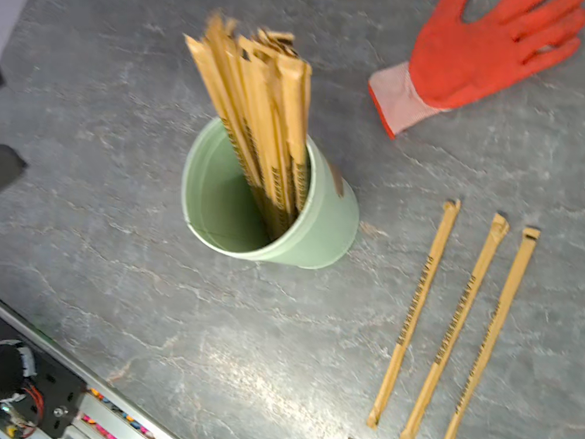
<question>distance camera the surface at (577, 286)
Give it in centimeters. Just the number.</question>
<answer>33.7</answer>
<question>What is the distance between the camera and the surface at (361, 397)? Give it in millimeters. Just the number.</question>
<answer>390</answer>
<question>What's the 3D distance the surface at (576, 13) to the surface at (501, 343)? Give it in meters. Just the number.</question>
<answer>0.314</answer>
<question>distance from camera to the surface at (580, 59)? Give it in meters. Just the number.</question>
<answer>0.370</answer>
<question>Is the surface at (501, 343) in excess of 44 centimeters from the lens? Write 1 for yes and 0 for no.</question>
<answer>0</answer>
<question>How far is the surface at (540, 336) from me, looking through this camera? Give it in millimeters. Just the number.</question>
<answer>341</answer>
